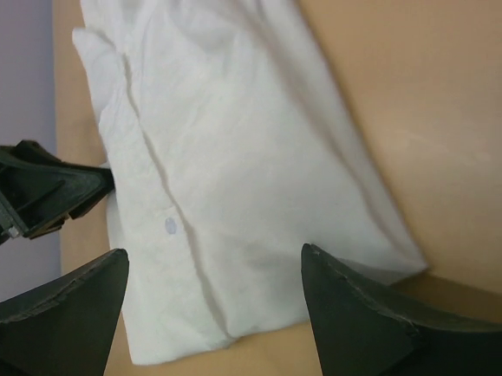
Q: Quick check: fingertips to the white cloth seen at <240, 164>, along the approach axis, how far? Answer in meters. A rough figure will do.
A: 0.05 meters.
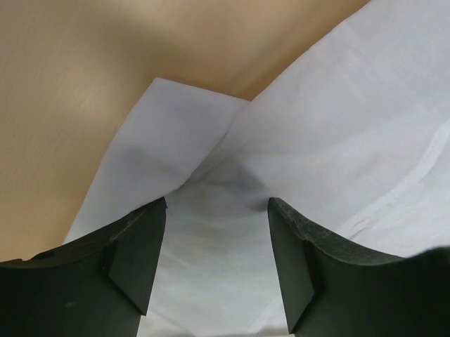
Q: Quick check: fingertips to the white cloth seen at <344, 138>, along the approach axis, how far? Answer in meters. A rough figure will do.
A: 0.02 meters.
